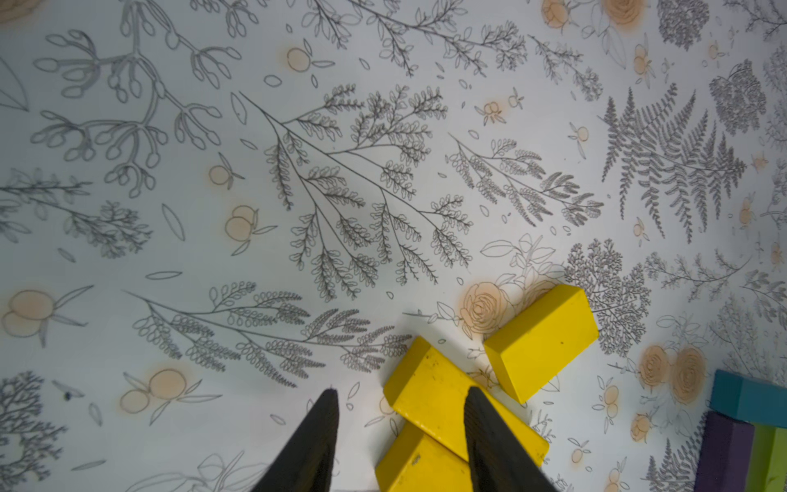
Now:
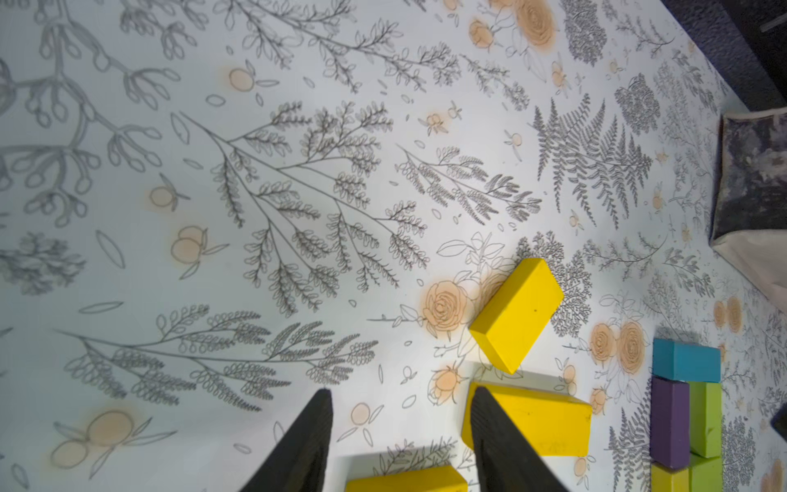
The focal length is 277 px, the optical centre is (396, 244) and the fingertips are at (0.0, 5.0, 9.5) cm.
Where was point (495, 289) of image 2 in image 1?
[537, 297]
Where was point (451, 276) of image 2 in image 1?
[494, 277]
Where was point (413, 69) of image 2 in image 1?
[474, 51]
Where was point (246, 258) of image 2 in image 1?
[292, 240]
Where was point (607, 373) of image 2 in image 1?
[655, 400]
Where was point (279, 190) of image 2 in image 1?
[327, 175]
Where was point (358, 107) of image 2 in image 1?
[412, 91]
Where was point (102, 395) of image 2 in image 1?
[162, 354]
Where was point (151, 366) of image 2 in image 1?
[203, 333]
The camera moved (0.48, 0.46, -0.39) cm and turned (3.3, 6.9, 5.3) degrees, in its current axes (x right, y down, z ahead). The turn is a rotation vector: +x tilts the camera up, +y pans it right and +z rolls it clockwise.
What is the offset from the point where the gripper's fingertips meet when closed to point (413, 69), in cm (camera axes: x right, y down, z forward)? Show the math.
Same point in image 1: (474, 51)
Lens distortion: small
Corrected for the turn = (474, 51) rotated by (-3.3, -6.9, -5.3) degrees = (421, 73)
Parallax in x = 421 - 413 = 8 px, too small to triangulate
Depth ≈ 15.3 cm
Right of the camera ≈ 0.9 cm
Down from the camera ≈ -9.1 cm
From the fingertips = (right, down, depth) - fingertips = (0.9, -9.1, 15.3) - (0.0, 5.0, 9.5) = (0.9, -14.1, 5.8) cm
Between the fingers? no
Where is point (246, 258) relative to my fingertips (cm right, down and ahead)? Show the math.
Same point in image 1: (292, 240)
Lens distortion: small, but non-square pixels can throw off triangulation
Depth ≈ 11.4 cm
Right of the camera = (x - centre x) × depth / focal length = (246 - 396) × 11.4 / 277 = -6.2 cm
Down from the camera = (y - centre y) × depth / focal length = (258 - 244) × 11.4 / 277 = 0.6 cm
From the fingertips = (right, down, depth) - fingertips = (-6.2, 0.6, 11.4) - (0.0, 5.0, 9.5) = (-6.2, -4.4, 1.9) cm
Between the fingers? no
